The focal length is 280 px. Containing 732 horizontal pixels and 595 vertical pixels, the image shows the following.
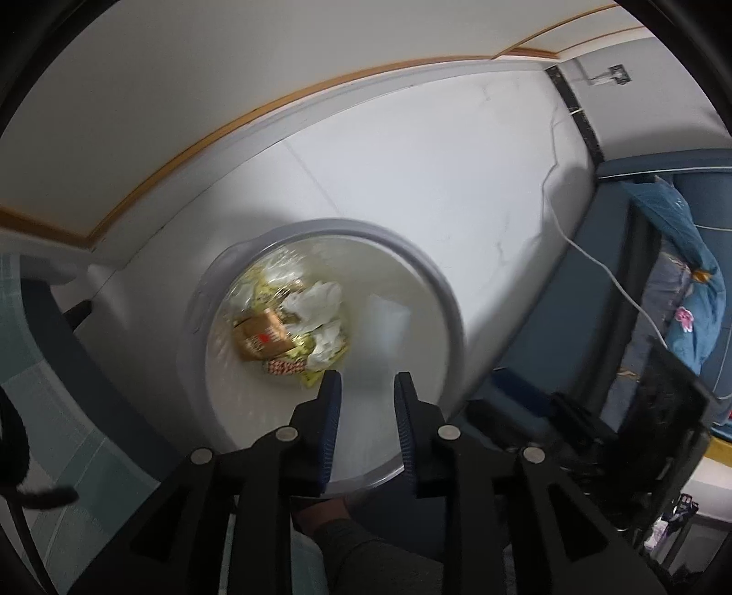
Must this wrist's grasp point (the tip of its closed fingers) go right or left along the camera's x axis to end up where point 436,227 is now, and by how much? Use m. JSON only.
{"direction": "right", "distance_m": 0.118}

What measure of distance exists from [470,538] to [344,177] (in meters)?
0.418

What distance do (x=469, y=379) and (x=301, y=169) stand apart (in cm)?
44.6

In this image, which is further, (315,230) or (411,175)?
(411,175)

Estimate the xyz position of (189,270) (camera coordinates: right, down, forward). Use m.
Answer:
(-0.219, -0.051, 0.299)

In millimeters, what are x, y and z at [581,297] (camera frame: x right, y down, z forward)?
(403, -25, 411)

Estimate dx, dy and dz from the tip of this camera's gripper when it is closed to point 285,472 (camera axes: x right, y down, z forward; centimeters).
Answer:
(-2.2, 0.9, -6.5)

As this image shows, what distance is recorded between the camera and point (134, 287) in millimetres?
263

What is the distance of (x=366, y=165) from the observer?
0.390 m

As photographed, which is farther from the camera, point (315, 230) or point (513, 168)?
point (513, 168)

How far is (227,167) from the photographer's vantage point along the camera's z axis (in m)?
0.263

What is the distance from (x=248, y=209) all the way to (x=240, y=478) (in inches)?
13.34

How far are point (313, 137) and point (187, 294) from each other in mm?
275

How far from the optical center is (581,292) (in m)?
0.419

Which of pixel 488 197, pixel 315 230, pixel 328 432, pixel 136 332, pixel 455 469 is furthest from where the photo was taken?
pixel 488 197

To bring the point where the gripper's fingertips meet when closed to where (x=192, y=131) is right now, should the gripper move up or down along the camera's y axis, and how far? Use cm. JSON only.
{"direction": "up", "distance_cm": 17.9}

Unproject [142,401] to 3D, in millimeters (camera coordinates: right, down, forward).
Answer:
(-294, 119, 272)

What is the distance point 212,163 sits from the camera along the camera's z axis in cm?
22.8

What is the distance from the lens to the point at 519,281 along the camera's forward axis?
1.708ft

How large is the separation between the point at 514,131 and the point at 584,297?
428 millimetres

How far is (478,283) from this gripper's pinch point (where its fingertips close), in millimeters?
405

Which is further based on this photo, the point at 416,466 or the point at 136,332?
the point at 136,332

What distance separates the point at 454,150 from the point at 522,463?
1.746ft

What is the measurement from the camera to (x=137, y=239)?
0.747 ft

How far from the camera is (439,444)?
0.249 ft

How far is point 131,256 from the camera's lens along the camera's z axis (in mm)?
248

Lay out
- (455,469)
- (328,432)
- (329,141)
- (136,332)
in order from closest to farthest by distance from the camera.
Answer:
(455,469)
(328,432)
(136,332)
(329,141)
